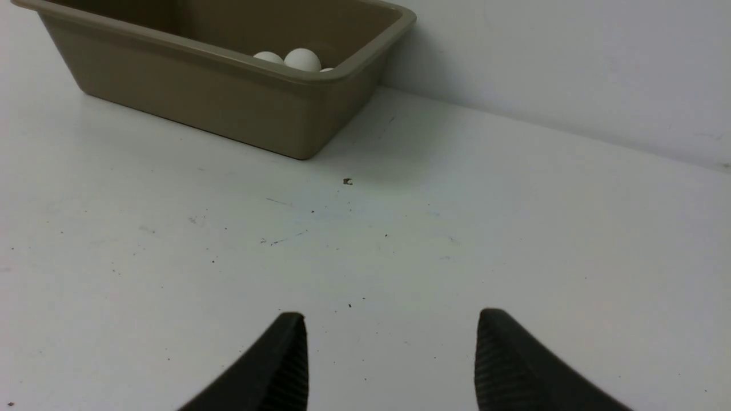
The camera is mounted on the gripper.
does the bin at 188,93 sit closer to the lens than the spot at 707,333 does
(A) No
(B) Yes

A

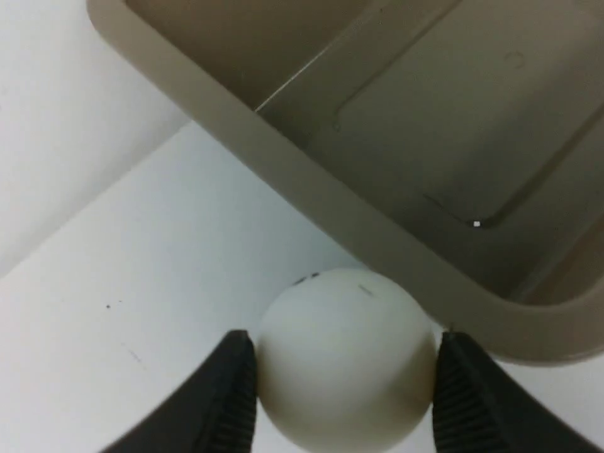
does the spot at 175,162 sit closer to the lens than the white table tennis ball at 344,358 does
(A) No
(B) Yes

A

